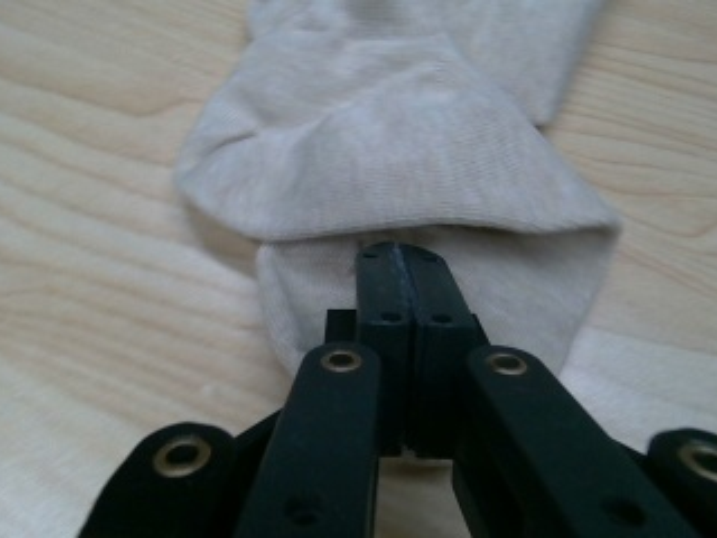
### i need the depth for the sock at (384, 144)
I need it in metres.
Roughly 0.104 m.

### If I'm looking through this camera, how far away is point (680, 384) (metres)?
The camera is 0.109 m from point (680, 384).

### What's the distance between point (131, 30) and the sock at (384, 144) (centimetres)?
Roughly 10.8 cm in a straight line.

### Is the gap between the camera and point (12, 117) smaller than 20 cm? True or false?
true

